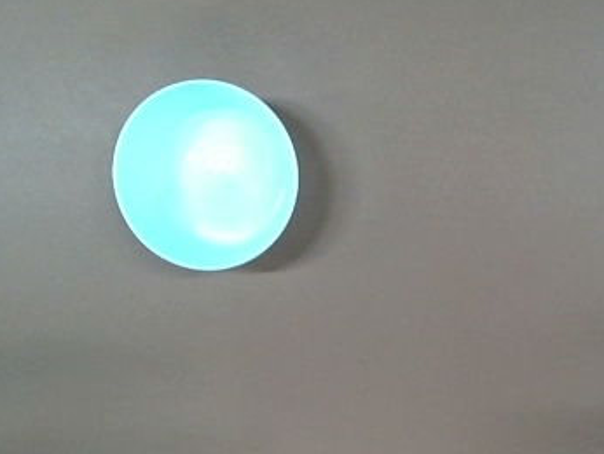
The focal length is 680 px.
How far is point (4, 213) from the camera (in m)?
0.487
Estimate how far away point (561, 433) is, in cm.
48.6
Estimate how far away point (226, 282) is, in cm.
48.4
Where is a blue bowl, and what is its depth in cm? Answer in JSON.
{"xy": [203, 159], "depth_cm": 46.6}
